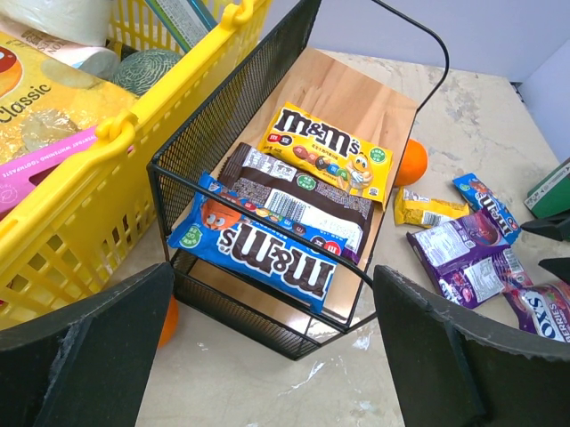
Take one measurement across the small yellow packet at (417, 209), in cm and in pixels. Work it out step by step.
Physical span ≈ 9.4 cm
Endpoints: (395, 204), (453, 219)
Span in the image = √((453 - 395)² + (219 - 204)²) = 60 px
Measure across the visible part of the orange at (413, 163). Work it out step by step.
Physical span ≈ 6.4 cm
Endpoints: (407, 185), (420, 145)
Span in the image = √((420 - 407)² + (185 - 145)²) = 42 px
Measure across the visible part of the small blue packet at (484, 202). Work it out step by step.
Physical span ≈ 13.4 cm
Endpoints: (459, 177), (517, 235)
Span in the image = √((517 - 459)² + (235 - 177)²) = 82 px
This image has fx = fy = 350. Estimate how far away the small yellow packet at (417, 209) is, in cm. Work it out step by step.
Depth = focal length × physical span / span in the image = 350 × 9.4 / 60 = 54.8 cm
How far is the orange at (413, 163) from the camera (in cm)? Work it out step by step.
Depth = focal length × physical span / span in the image = 350 × 6.4 / 42 = 53.3 cm
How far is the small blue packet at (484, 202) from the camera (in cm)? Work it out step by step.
Depth = focal length × physical span / span in the image = 350 × 13.4 / 82 = 57.2 cm
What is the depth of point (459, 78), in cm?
78.3
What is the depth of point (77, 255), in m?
0.258
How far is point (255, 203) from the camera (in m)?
0.271
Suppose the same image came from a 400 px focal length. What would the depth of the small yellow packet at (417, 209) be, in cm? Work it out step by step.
Depth = focal length × physical span / span in the image = 400 × 9.4 / 60 = 62.7 cm
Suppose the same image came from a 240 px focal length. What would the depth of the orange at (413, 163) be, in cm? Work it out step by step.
Depth = focal length × physical span / span in the image = 240 × 6.4 / 42 = 36.6 cm
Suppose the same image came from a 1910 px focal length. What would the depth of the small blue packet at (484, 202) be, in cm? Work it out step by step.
Depth = focal length × physical span / span in the image = 1910 × 13.4 / 82 = 312.1 cm
